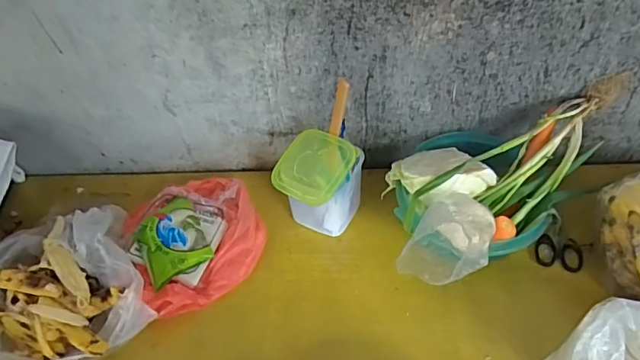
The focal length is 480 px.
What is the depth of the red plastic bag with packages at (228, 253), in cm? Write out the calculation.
Edges: (134, 264), (262, 220)
Physical size ≈ 18.3 cm
Size in the image = √((262 - 134)² + (264 - 220)²) = 135 px
Depth = focal length · physical size / size in the image = 480 · 18.3 / 135 = 65.1 cm
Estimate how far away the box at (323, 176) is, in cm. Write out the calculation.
Edges: (344, 139), (296, 221)
Physical size ≈ 12.9 cm
Size in the image = √((344 - 296)² + (221 - 139)²) = 95 px
Depth = focal length · physical size / size in the image = 480 · 12.9 / 95 = 65.2 cm
